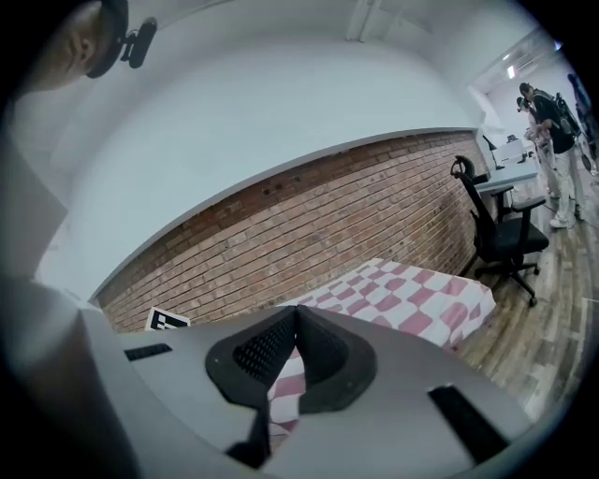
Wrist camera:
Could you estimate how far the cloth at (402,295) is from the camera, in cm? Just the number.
39.6
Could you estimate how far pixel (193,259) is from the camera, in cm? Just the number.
72.8
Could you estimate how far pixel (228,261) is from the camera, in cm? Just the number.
74.5
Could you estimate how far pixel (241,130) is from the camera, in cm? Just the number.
61.5
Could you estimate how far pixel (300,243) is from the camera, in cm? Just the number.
77.5
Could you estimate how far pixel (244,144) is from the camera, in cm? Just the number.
61.8
